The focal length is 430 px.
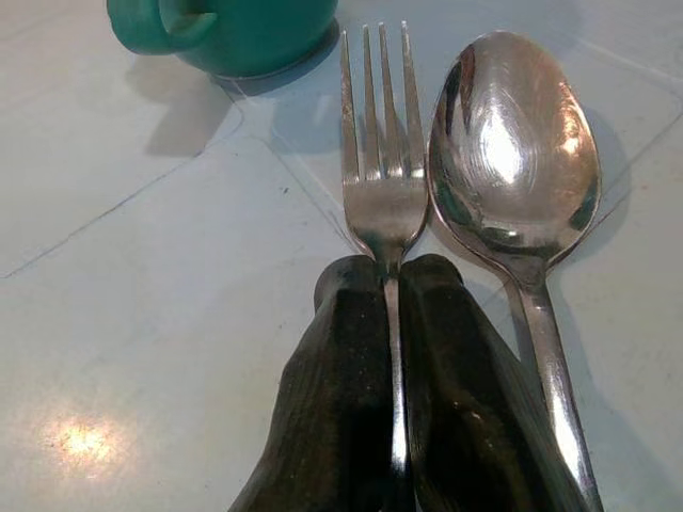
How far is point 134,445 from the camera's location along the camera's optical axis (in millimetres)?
90

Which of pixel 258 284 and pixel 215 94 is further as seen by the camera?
pixel 215 94

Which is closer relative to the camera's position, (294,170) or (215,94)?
(294,170)

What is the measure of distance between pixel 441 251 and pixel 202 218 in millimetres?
68

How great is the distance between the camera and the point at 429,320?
74mm

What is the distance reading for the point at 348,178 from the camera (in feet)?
0.408

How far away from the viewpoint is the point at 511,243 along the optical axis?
0.105 m

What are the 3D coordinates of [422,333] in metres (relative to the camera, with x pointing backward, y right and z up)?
(-0.073, 0.014, -0.014)

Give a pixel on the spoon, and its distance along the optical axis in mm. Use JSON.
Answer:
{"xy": [513, 160], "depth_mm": 108}

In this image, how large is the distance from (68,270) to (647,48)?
0.187m

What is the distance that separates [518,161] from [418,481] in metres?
0.077

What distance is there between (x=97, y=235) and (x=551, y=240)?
4.95 inches

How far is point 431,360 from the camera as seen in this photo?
0.066 metres

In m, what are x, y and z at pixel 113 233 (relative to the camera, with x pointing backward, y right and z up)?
(-0.128, -0.068, 0.005)

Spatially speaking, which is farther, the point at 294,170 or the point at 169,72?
the point at 169,72

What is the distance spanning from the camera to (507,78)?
11.4 cm

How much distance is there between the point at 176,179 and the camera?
0.449 feet

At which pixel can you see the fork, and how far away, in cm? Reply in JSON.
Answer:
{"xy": [385, 203], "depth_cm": 12.1}

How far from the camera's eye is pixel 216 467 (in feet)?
0.274
